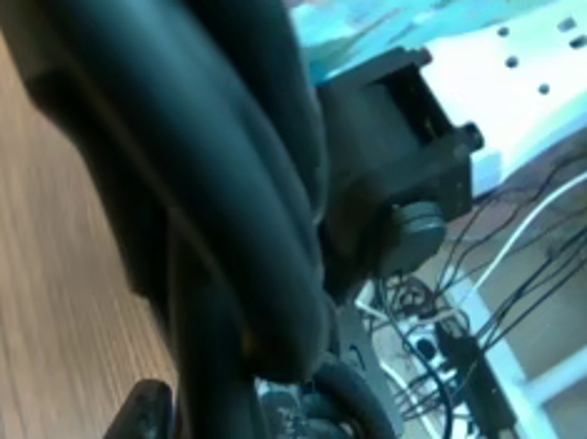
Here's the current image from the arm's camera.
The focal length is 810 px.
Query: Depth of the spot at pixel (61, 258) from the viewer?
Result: about 431 mm
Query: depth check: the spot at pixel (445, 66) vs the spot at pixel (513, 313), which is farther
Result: the spot at pixel (513, 313)
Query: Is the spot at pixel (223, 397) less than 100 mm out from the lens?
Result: yes
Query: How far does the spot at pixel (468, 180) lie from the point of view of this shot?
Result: about 358 mm
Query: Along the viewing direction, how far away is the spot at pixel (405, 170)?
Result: about 351 mm
